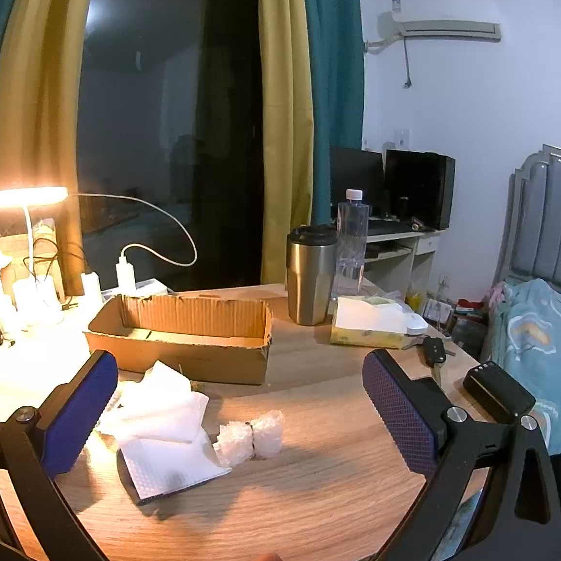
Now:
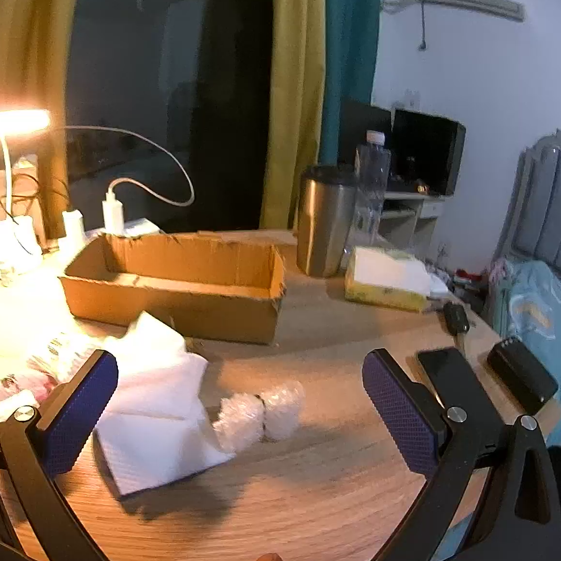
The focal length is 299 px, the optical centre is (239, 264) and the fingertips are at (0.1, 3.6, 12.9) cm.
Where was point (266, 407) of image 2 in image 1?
[253, 430]
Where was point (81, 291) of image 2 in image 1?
[103, 344]
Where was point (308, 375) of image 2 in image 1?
[293, 408]
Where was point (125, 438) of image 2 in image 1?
[143, 456]
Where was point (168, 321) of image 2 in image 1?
[177, 367]
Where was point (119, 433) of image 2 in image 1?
[138, 453]
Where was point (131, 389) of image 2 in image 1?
[147, 419]
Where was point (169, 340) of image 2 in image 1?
[178, 382]
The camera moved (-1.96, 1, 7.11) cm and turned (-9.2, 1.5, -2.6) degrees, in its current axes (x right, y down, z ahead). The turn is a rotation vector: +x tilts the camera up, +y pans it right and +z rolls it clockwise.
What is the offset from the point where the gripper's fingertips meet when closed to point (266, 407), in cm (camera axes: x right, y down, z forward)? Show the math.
Match in image 1: (253, 430)
Lens distortion: too large to triangulate
Estimated depth ~ 20.3 cm
Right of the camera ~ 2.0 cm
Down from the camera ~ 10.6 cm
Offset = (right, down, depth) - fingertips = (2.0, 10.6, 20.3) - (0.1, 3.6, 12.9) = (1.9, 7.0, 7.4) cm
If I closed now, would that point be between the fingertips? no
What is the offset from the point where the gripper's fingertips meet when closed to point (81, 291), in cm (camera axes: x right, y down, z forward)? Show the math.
Match in image 1: (103, 344)
Lens distortion: significant, but it mostly cancels in the depth
Without the rotation = (103, 344) rotated by (9.2, -1.5, 2.6) degrees = (95, 289)
Shift in x = 95 - 81 = 14 px
Pixels from centre = 95 - 239 = -144 px
Depth = (focal length * move right - pixels from centre * move ahead) / shift = (299 * (-1.96) - (-144) * 7.11) / 14 = (-586.04 - (-1023.84)) / 14 = 437.8 / 14 = 31.3 cm
Right of the camera ~ -18.4 cm
Down from the camera ~ 3.2 cm
Offset = (right, down, depth) - fingertips = (-18.4, 3.2, 31.3) - (0.1, 3.6, 12.9) = (-18.5, -0.4, 18.4) cm
If I closed now, would that point be between the fingertips? no
